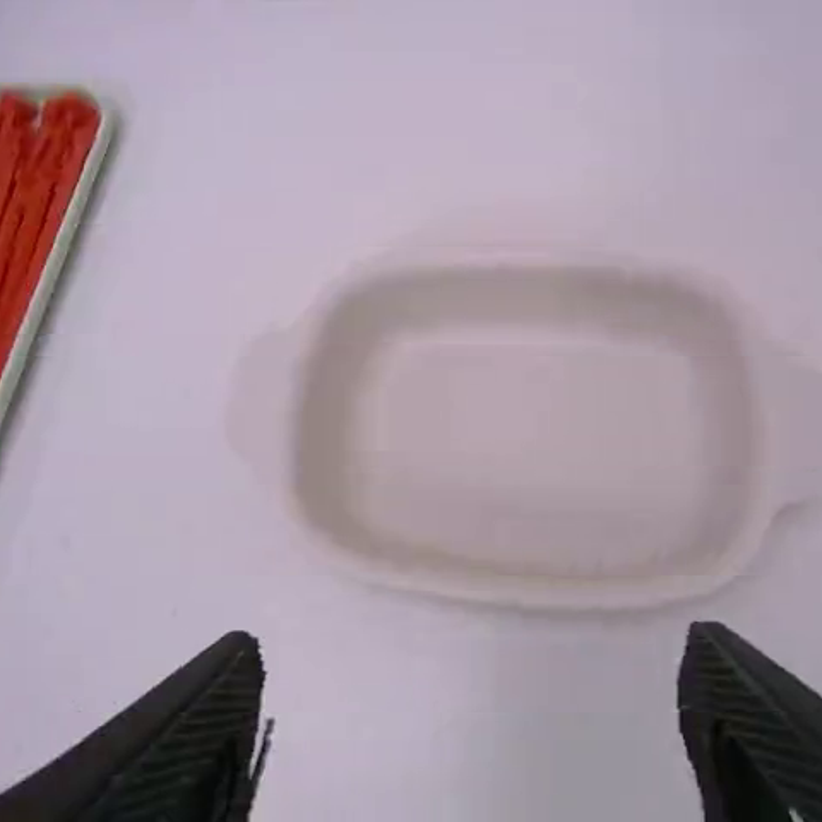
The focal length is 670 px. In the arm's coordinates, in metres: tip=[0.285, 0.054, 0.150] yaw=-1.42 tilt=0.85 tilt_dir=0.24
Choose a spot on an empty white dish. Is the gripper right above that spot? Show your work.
Empty white dish: at (528, 428)
Where the gripper would land: (523, 687)
Offset right in the picture ≈ 0.006 m
Offset up in the picture ≈ 0.108 m
Picture right, in the arm's axes = (cos(yaw), sin(yaw)) = (cos(-1.42), sin(-1.42)) = (0.150, -0.989)
Picture up, in the arm's axes = (-sin(yaw), cos(yaw)) = (0.989, 0.150)
Move = offset right × picture right + offset up × picture up = 0.006 × (0.150, -0.989) + 0.108 × (0.989, 0.150) = (0.108, 0.010) m
New position = tip + move = (0.285, 0.054) + (0.108, 0.010) = (0.393, 0.064) m
Length of the move = √(0.108² + 0.010²) = 0.108 m
Lined up (within 0.02 m)? 0.108 ≥ 0.02, so no
